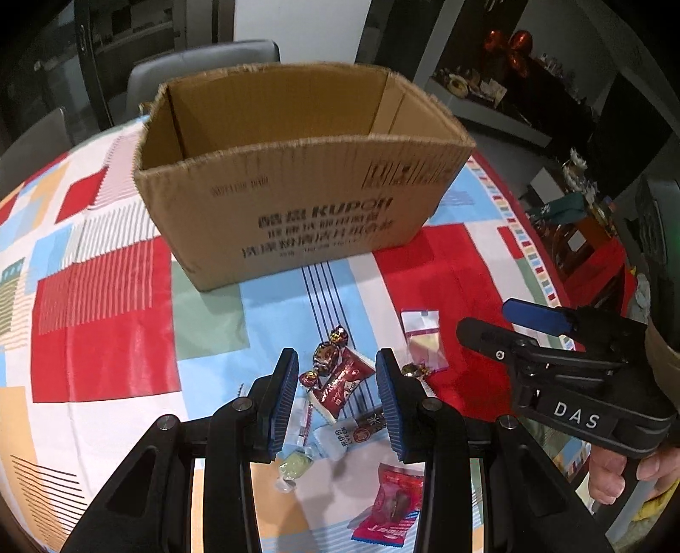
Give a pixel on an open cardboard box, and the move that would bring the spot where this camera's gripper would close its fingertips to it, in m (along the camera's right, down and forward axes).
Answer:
(297, 204), offset (-0.025, -0.090, 0.032)

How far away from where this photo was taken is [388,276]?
0.272m

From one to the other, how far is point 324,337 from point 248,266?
3.64 inches

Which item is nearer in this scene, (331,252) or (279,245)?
(279,245)

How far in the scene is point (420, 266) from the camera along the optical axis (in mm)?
285

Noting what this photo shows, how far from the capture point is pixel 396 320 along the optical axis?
0.829ft

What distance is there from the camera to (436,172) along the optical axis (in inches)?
6.90

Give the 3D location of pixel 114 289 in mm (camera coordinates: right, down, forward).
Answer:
(-243, 0, 208)

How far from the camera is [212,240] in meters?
0.162

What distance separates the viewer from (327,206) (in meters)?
0.176

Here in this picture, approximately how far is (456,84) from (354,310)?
2320mm

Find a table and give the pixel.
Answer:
(106, 340)

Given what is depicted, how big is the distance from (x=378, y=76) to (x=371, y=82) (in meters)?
0.011

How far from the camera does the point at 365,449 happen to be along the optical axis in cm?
19.7

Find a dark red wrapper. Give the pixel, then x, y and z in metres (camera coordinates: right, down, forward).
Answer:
[340, 383], at (0.003, 0.075, 0.201)

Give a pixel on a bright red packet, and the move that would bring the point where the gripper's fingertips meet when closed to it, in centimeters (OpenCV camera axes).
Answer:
[389, 506], offset (4.5, 15.2, 3.3)

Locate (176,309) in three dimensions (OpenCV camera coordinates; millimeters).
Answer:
(-154, 20, 216)

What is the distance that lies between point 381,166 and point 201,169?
10.8 centimetres

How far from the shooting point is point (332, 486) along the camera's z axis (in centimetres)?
17.8

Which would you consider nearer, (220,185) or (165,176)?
(165,176)

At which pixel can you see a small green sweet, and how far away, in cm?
(295, 461), 17.6 cm

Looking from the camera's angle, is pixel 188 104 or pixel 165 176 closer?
pixel 165 176

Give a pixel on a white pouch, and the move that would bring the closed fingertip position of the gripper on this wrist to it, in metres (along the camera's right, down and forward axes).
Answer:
(335,438), offset (-0.001, 0.086, 0.058)
